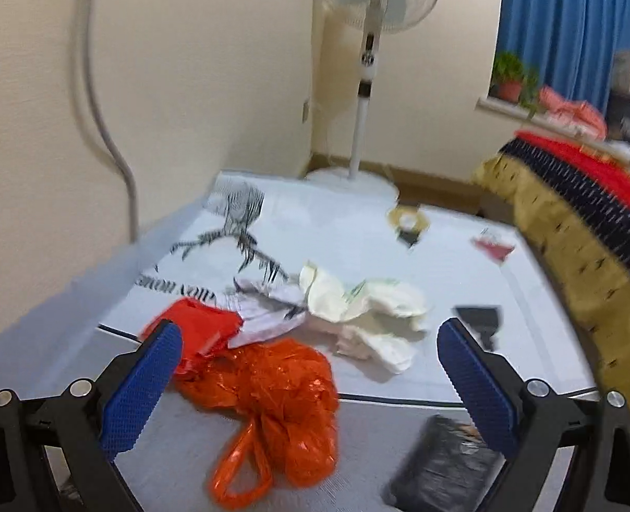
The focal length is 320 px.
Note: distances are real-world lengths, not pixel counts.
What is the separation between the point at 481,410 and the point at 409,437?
0.15 m

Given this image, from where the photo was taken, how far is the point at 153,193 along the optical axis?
0.31 m

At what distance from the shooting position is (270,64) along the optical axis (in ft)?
1.97

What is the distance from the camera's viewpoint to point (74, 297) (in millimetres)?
209

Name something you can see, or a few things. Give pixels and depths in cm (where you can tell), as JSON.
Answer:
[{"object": "black packet", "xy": [446, 479], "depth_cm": 16.5}, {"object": "orange bag", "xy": [279, 400], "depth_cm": 17.5}, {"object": "tabletop", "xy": [258, 510]}]

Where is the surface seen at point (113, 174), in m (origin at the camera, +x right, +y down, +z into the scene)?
(-0.179, -0.069, 0.238)

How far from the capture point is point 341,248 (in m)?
0.39

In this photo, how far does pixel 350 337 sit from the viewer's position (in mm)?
252

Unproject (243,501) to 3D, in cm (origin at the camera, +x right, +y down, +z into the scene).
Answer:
(-4.1, 14.6, 14.5)

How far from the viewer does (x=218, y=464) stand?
16.7 centimetres

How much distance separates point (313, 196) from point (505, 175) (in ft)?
2.40

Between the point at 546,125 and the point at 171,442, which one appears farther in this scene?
the point at 546,125

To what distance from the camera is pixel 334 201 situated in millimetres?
454

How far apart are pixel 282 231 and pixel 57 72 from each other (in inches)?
12.20

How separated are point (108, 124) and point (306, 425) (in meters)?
0.27

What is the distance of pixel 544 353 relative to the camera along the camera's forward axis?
25.5 cm

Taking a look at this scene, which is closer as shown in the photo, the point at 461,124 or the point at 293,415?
the point at 293,415

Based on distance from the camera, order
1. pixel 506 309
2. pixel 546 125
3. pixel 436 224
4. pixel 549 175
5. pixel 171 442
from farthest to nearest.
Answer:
1. pixel 546 125
2. pixel 549 175
3. pixel 436 224
4. pixel 506 309
5. pixel 171 442
